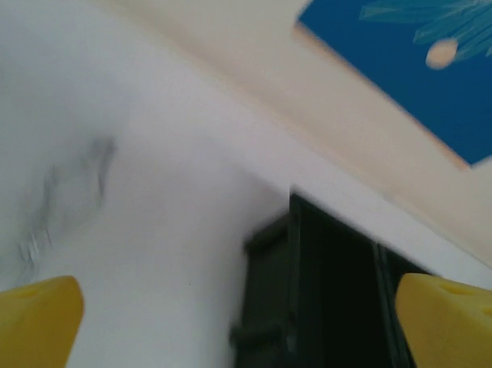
* **the black bin located at (321, 302) lateral displacement relative to the gripper:** 9.4 centimeters right
* **gripper advance needed to reach the black bin located at (321, 302):** 18.3 centimeters
